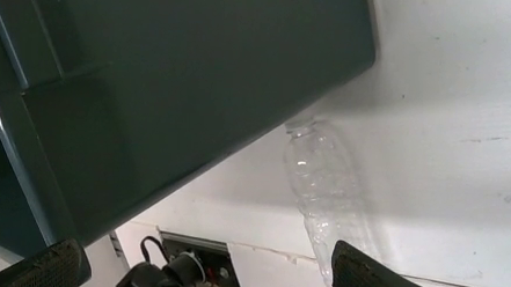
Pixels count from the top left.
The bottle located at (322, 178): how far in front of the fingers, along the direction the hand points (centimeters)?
24.6 centimeters
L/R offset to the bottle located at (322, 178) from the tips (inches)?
4.4 inches to the right
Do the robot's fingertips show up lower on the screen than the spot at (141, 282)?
no
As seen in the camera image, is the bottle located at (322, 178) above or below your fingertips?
above
